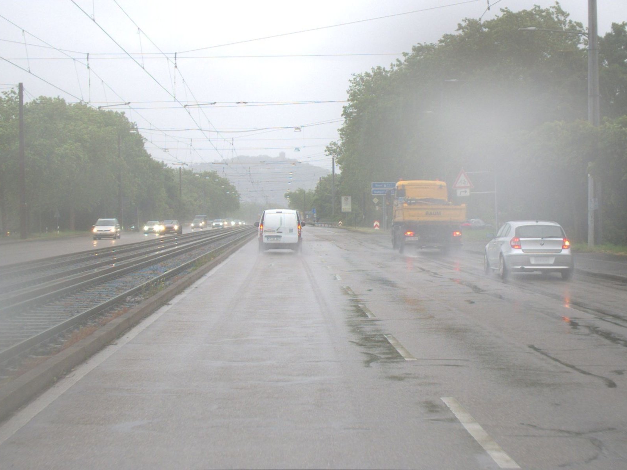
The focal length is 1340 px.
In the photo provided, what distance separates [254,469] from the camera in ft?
26.9

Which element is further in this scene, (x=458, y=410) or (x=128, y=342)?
(x=128, y=342)

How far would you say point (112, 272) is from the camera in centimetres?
3787

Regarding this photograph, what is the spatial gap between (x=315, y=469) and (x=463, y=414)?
2563mm

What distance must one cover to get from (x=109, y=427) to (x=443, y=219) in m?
43.2

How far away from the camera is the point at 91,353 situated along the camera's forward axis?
13766mm

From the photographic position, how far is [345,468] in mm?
8189

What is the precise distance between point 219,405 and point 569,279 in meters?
21.6

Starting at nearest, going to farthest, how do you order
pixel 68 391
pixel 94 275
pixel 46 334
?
pixel 68 391 → pixel 46 334 → pixel 94 275

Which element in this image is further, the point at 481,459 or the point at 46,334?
the point at 46,334

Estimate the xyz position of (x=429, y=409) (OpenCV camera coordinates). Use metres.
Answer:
(0.92, 1.38, 10.67)

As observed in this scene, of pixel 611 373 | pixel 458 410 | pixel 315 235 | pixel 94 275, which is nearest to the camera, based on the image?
pixel 458 410

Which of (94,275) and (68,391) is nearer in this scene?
(68,391)

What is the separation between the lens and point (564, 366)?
13.7 meters

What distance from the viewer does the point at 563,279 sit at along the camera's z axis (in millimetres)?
31560

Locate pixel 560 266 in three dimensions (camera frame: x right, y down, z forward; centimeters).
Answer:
(577, 74, 3137)

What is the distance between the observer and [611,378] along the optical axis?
1290 cm

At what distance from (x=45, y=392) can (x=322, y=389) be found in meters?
2.37

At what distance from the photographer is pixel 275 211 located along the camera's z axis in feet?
172

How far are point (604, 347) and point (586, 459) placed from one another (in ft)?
24.5

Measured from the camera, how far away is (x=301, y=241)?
52.5 m

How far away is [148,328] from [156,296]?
5.31m

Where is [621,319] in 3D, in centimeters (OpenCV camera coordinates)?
(456, 124, 1990)
